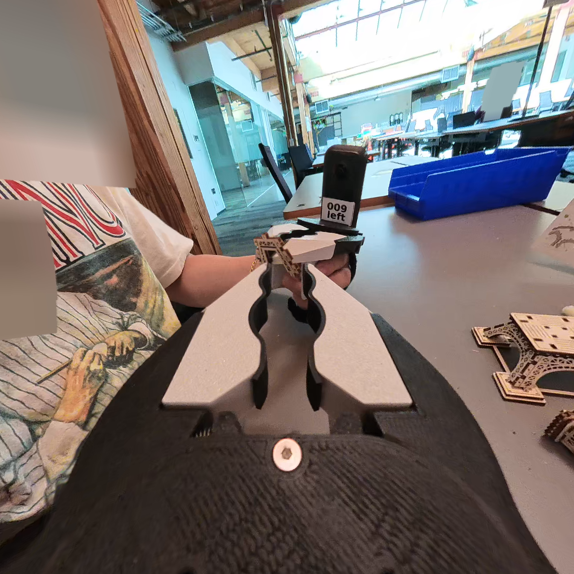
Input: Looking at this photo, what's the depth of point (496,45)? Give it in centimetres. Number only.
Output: 469.4
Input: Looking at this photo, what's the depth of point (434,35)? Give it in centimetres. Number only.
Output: 498.3
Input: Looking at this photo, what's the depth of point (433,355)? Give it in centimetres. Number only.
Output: 23.8
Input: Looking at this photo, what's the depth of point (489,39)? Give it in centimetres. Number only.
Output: 466.7
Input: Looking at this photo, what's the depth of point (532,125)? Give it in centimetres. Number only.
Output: 247.5
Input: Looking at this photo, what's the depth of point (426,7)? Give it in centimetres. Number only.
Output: 476.5
